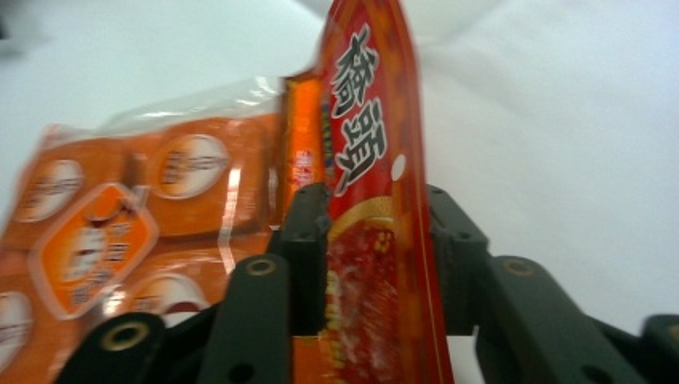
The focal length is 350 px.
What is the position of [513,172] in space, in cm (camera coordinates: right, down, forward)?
(7.6, -0.9, 15.1)

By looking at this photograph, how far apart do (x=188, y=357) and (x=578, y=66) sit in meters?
0.197

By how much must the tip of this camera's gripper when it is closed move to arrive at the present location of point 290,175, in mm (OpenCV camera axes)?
(-30, -14, 41)

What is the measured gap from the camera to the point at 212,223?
0.481 feet

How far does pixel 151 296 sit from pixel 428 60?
0.568 feet

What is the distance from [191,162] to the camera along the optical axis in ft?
0.526

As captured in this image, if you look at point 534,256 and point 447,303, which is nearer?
point 447,303

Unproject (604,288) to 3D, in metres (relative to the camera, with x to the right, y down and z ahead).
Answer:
(0.096, 0.035, 0.125)

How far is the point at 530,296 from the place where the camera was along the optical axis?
0.061m

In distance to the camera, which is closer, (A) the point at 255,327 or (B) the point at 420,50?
(A) the point at 255,327

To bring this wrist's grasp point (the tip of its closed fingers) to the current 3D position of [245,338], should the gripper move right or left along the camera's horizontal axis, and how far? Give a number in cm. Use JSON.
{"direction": "left", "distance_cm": 2.3}

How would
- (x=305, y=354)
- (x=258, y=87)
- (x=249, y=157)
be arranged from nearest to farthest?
(x=305, y=354)
(x=249, y=157)
(x=258, y=87)

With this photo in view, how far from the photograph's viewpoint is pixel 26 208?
0.170 metres

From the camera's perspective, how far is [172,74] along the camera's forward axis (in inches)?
9.13

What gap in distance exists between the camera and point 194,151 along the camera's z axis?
16.3 cm

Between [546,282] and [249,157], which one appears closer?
[546,282]

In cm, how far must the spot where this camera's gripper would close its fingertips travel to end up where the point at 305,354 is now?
5.4

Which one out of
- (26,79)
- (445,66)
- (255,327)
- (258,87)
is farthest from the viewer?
(26,79)

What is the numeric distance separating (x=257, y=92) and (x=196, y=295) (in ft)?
0.404

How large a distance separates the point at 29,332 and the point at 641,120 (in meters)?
0.269

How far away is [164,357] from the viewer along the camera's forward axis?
56mm

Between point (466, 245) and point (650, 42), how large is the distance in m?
0.171

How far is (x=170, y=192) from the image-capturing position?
15.5 centimetres

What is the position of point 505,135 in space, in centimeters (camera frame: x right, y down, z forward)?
(7.6, -2.6, 15.9)

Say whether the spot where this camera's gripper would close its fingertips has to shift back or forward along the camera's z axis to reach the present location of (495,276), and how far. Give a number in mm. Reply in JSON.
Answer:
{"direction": "back", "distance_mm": 45}

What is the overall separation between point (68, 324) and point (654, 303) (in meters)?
0.218

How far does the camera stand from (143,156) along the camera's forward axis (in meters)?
0.169
